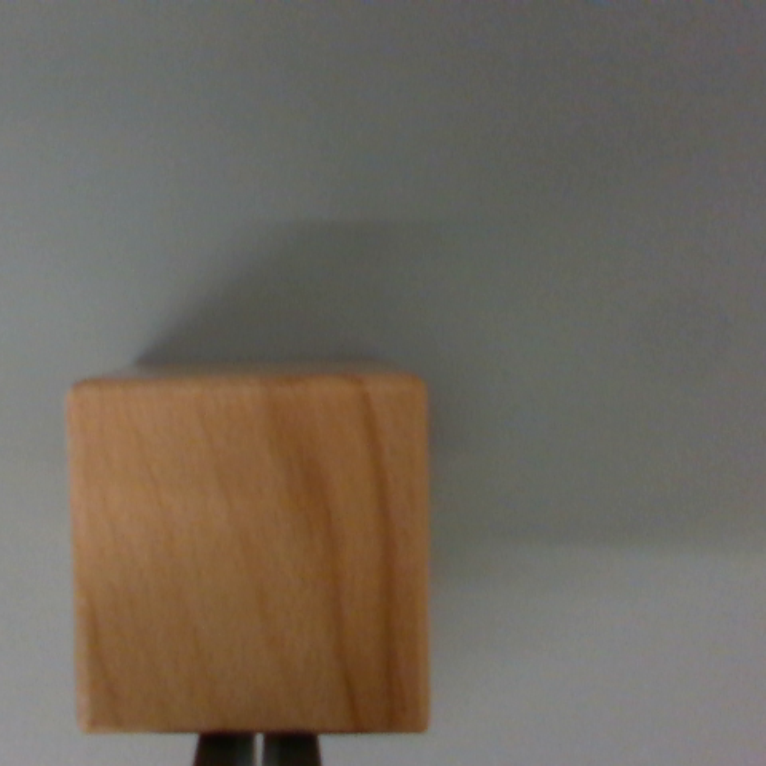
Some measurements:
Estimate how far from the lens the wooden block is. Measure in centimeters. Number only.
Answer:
11.6
